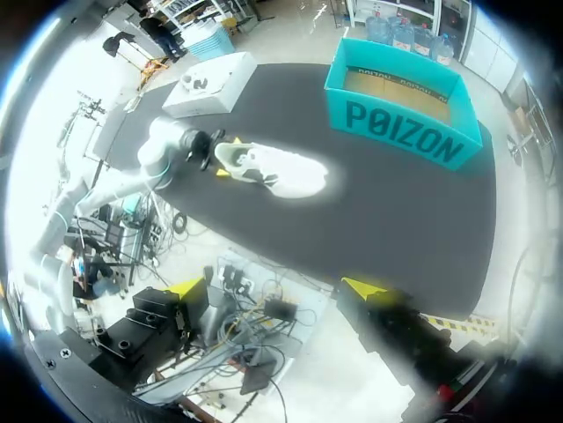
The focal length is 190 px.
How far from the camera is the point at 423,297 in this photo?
320 millimetres

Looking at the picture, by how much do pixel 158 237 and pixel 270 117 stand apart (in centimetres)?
171.2

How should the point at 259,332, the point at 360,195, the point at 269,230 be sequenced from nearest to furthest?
the point at 360,195
the point at 269,230
the point at 259,332

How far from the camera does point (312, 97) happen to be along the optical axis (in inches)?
20.03

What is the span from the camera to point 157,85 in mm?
2654

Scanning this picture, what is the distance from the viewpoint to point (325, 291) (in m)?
1.041

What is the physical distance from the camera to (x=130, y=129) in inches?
38.29

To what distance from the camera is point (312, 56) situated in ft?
1.675

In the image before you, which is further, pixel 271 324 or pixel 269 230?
pixel 271 324

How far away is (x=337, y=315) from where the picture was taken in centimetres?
96.9

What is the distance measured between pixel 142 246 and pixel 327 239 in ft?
6.848

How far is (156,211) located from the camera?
68.59 inches

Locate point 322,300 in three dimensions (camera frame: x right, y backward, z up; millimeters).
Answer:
(281, -1013, -521)

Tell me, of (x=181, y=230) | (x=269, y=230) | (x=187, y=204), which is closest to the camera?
(x=269, y=230)

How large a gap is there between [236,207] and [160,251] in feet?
5.251

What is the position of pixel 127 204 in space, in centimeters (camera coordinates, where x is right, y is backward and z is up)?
(-188.6, -181.9, 11.1)

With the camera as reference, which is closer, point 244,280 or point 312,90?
point 312,90

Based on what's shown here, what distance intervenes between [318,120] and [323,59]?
311 mm

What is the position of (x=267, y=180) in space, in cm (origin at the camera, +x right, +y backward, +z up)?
(-1.9, -43.1, 7.8)

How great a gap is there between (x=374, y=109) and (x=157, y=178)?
681mm

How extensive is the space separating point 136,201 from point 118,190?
1.676 meters

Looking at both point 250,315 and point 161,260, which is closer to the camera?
point 250,315

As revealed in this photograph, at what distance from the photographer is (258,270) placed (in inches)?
45.49
